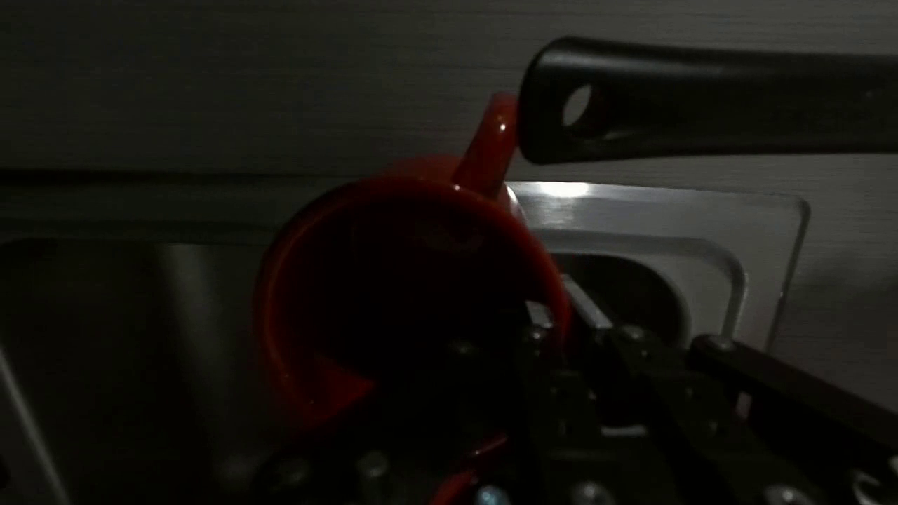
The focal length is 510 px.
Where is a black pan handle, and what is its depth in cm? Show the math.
Pixel: (701, 102)
Opposite edges: (708, 49), (708, 155)
Apparent size = 155 - 49 = 106 px
Real size ≈ 2.5 cm
Distance = focal length * real size / apparent size = 510 * 2.5 / 106 = 12.0 cm
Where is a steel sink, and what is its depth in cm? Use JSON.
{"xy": [667, 214], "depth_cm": 22.4}
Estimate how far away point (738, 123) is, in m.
0.13
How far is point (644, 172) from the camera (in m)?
0.22
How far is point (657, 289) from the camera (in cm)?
24.6
